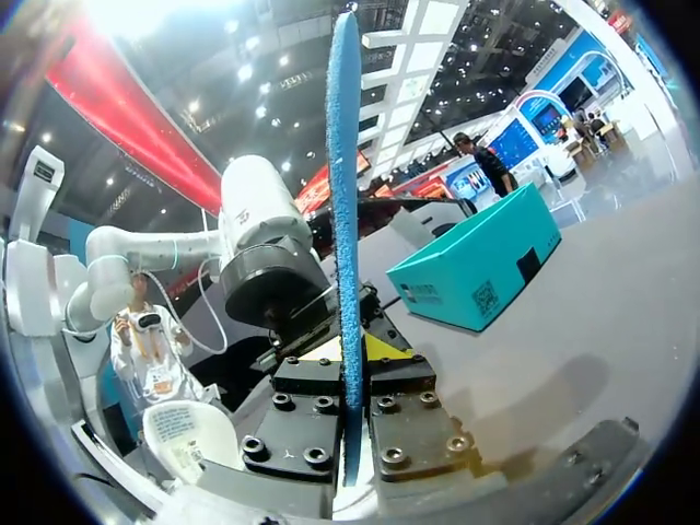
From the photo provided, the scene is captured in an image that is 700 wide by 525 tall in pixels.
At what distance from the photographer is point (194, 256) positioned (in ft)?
1.814

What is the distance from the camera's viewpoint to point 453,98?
6.868 metres

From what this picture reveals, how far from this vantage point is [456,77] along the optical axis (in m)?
5.972

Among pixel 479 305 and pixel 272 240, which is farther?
pixel 479 305

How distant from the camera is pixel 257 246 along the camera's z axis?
6.40 inches

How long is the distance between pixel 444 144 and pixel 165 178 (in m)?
9.251

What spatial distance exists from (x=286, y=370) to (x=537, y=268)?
437 mm

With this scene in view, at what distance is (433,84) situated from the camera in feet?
20.120

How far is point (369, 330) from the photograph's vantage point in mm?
180

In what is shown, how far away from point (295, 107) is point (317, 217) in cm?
460.9

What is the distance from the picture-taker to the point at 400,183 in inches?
301.75

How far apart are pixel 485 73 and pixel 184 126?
994.4 centimetres

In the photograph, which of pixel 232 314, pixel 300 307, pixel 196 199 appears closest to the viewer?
pixel 232 314

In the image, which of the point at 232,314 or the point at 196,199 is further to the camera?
the point at 196,199

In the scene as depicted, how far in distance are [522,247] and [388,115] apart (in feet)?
25.705

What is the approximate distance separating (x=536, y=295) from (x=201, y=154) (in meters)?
6.703

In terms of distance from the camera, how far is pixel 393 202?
2718 mm

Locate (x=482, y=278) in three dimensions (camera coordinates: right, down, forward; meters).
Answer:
(0.194, 0.040, 0.314)

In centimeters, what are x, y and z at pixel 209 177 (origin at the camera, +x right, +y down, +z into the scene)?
(-394.9, -200.9, 518.4)

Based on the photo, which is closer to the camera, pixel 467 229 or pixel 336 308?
pixel 336 308

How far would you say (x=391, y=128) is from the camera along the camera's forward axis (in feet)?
23.990

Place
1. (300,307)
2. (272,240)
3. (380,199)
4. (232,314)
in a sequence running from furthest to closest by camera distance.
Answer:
(380,199), (272,240), (300,307), (232,314)

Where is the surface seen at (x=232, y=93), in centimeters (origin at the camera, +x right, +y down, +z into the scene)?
(-297.6, -384.1, 408.3)
